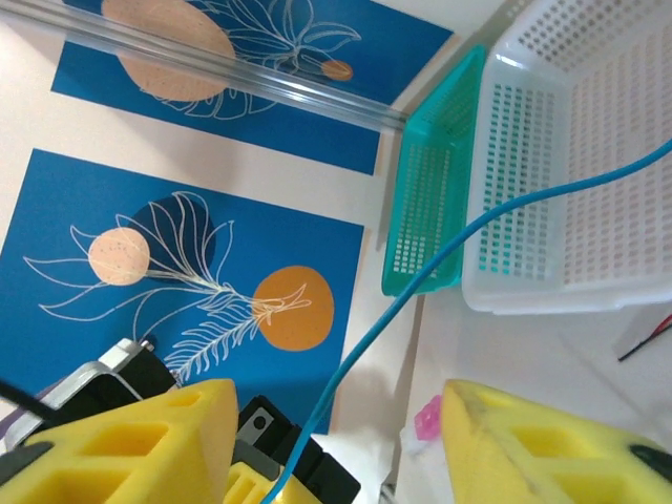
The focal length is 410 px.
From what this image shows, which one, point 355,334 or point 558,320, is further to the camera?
point 355,334

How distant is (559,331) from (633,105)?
25.1 centimetres

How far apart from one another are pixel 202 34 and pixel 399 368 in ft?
2.381

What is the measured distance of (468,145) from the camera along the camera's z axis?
0.740 m

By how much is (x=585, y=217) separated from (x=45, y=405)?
0.497 metres

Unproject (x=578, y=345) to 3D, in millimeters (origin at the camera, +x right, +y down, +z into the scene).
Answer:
(259, 100, 433)

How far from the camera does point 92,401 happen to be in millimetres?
162

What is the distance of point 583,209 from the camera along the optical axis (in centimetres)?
45.7

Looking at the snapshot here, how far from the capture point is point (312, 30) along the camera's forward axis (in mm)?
664

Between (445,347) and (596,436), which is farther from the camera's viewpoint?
(445,347)

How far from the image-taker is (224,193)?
0.783 meters

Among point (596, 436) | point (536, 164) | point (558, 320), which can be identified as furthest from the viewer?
point (536, 164)

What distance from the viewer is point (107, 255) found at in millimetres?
721

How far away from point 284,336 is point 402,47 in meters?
0.545

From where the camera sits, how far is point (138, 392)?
172 mm

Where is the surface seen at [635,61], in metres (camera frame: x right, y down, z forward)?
(0.318, -0.201, 0.431)

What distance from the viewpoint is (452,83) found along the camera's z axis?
2.137 feet

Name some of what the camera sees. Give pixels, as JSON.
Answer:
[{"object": "thin blue cable", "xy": [419, 275]}]
